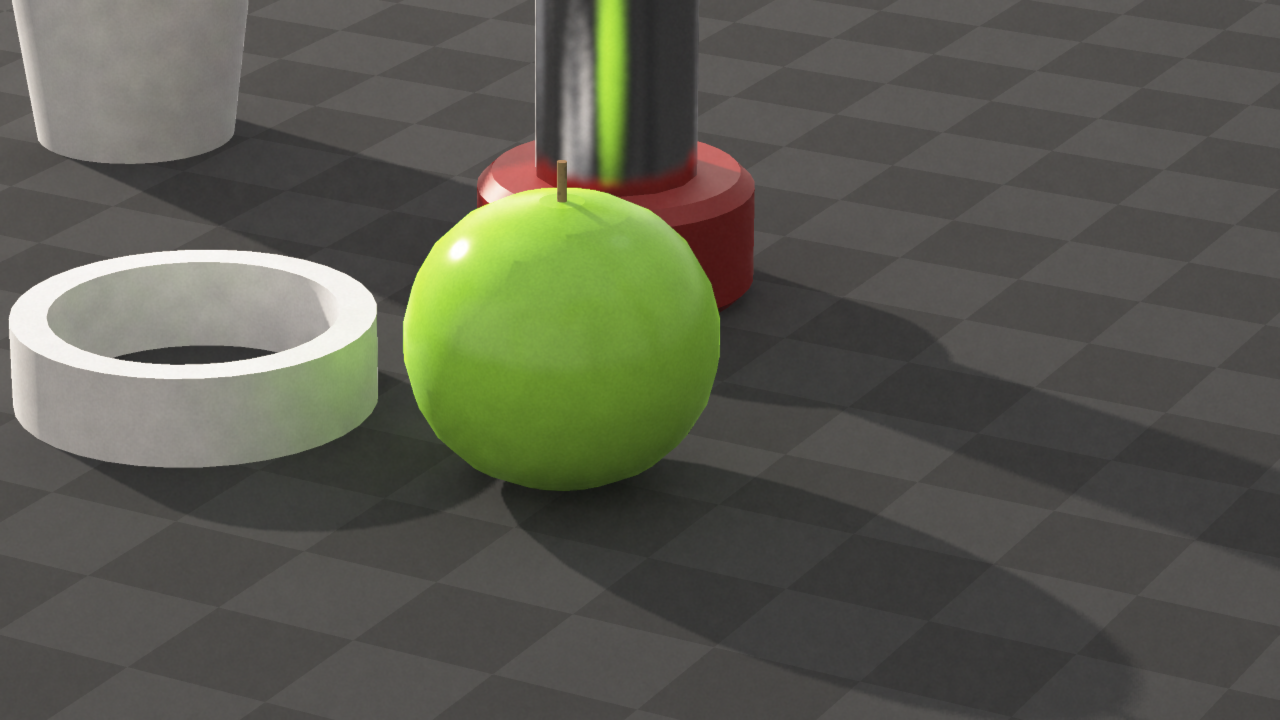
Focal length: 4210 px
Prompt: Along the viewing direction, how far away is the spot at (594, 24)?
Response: 113.2 cm.

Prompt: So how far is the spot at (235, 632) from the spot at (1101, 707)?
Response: 19.9 cm.

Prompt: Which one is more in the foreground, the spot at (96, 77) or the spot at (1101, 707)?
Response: The spot at (1101, 707).

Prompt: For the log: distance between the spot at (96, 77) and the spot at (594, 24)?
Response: 20.3 cm.

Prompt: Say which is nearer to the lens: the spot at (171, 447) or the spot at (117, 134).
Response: The spot at (171, 447).

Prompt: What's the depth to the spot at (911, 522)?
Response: 103.0 cm.

